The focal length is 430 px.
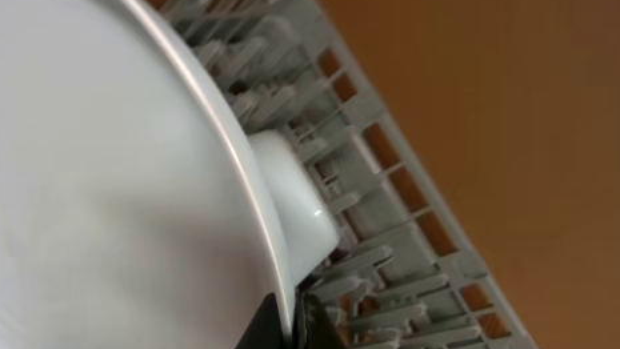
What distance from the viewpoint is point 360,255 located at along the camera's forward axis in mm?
453

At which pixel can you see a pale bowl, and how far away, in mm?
(296,201), 278 mm

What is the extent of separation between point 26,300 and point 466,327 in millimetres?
423

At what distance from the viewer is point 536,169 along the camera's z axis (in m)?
0.482

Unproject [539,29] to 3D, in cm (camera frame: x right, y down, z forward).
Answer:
(23.0, -14.6, 43.8)

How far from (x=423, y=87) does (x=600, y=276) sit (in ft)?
0.930

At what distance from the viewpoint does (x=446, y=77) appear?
0.495 metres

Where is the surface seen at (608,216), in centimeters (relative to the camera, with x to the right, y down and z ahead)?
(31.3, 4.3, 46.8)

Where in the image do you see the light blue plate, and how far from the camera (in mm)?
[42, 184], 113 mm

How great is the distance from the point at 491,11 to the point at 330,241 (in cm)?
32.0

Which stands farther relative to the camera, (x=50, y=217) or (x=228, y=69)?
(x=228, y=69)

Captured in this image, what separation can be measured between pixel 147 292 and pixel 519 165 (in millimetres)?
465

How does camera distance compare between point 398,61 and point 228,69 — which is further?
point 398,61

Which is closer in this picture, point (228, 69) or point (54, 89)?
point (54, 89)

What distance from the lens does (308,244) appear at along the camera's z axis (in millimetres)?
284

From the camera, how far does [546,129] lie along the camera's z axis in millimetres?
465

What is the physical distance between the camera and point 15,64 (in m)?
0.100

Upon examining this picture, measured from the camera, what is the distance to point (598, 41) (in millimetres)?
420

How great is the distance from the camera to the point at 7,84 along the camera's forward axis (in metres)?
0.103
